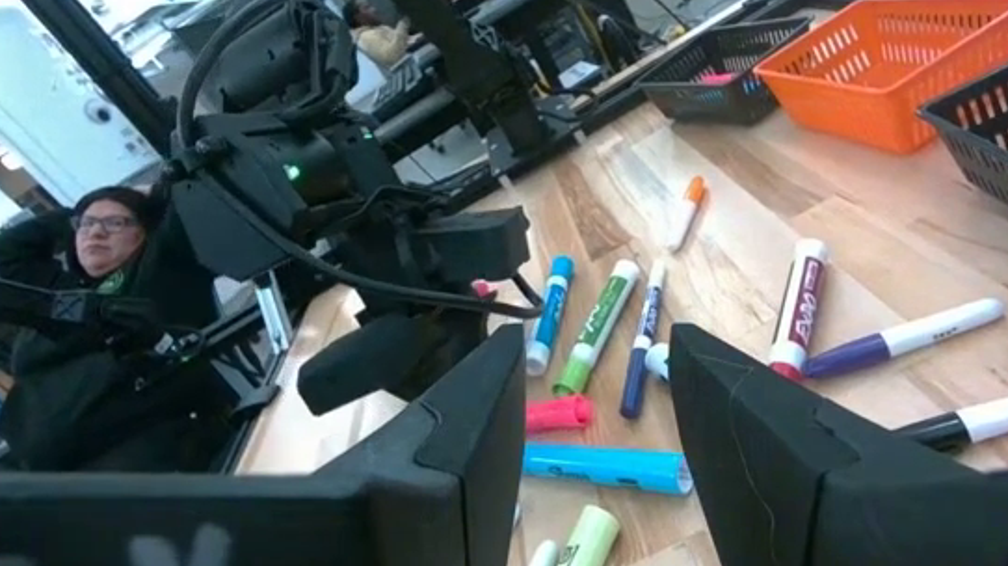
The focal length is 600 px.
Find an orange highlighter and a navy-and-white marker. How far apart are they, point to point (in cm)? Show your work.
Orange highlighter: pixel (696, 190), depth ≈ 48.0 cm
Navy-and-white marker: pixel (875, 349), depth ≈ 27.4 cm
Gap across the image ≈ 9.3 cm
Depth gap = 48.0 − 27.4 = 20.6 cm
Total distance = √(gap across the image² + depth gap²) = √(9.3² + 20.6²) = 22.6 cm
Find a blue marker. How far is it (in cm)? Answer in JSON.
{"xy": [540, 347], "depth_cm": 41.0}
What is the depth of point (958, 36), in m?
0.411
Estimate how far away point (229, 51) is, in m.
0.327
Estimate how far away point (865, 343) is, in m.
0.277
